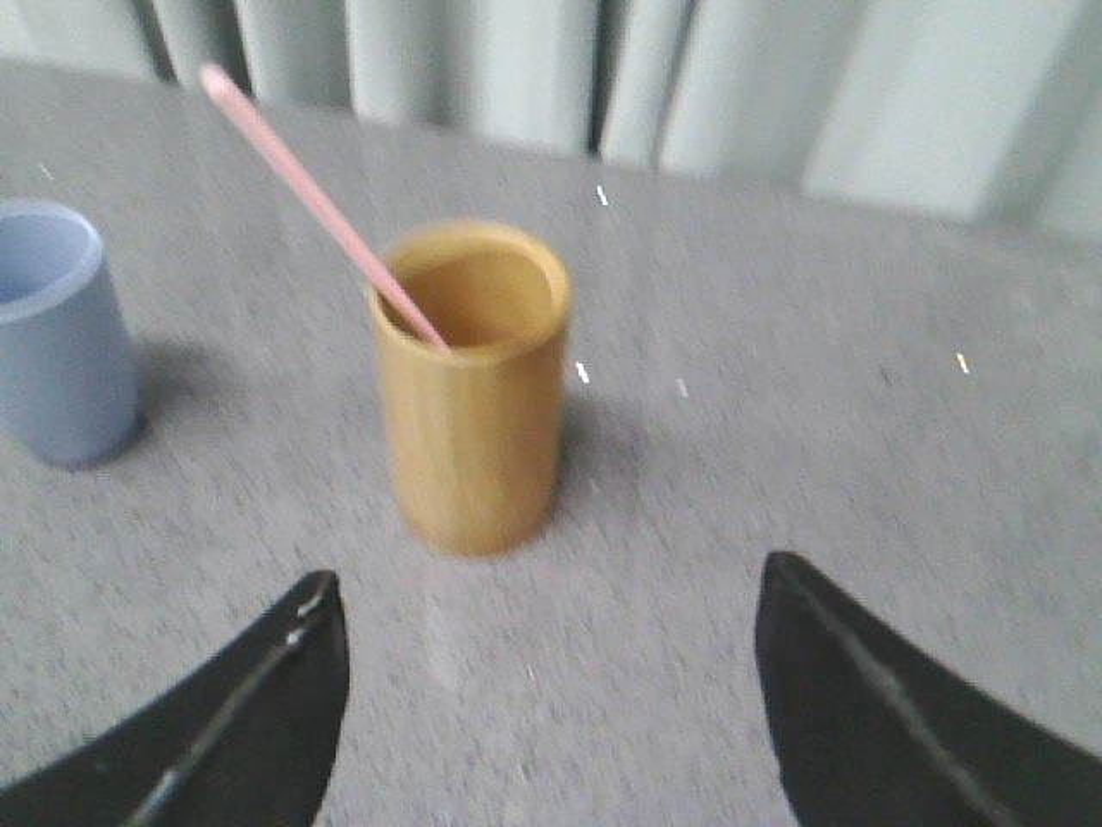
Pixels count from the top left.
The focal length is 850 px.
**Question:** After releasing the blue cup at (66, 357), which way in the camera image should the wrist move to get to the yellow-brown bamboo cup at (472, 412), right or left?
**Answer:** right

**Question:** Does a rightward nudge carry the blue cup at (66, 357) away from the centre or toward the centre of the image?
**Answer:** toward the centre

